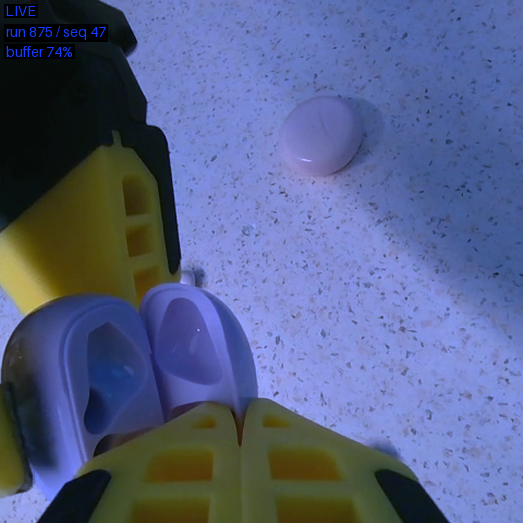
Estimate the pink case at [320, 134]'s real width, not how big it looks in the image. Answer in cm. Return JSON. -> {"value_cm": 5.1}
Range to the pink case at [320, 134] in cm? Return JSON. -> {"value_cm": 24.5}
